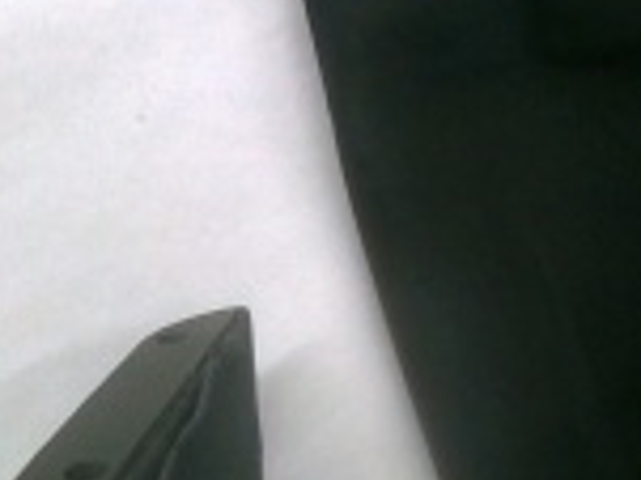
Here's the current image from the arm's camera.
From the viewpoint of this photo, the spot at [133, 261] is 121 millimetres away.
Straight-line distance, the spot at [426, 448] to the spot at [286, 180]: 44 millimetres.
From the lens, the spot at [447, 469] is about 99 millimetres away.
